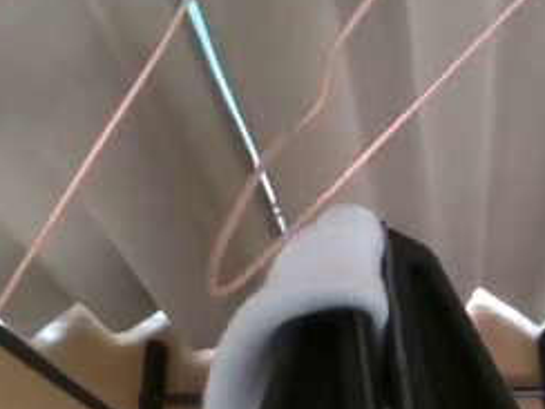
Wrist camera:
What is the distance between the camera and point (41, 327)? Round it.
1.53 meters.
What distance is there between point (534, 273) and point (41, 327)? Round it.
0.99 meters.
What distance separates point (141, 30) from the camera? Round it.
0.74 meters.
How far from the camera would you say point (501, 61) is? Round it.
0.81 meters.
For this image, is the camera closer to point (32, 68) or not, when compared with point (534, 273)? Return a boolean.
True
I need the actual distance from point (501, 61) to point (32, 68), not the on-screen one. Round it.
0.49 meters.
